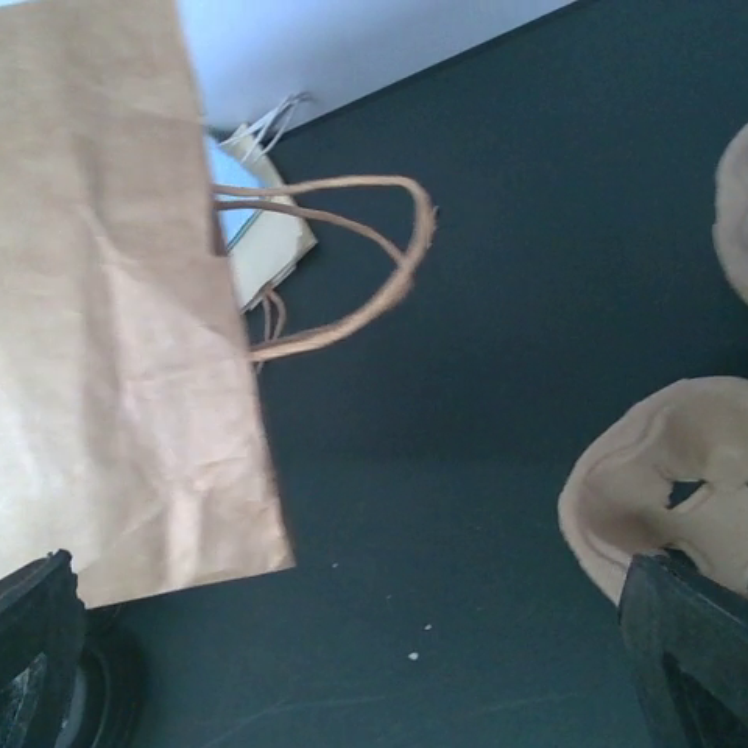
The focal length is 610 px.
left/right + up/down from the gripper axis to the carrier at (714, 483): Go 0.171 m to the right and 0.096 m down.
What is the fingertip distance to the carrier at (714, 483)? 0.254 m in a straight line.
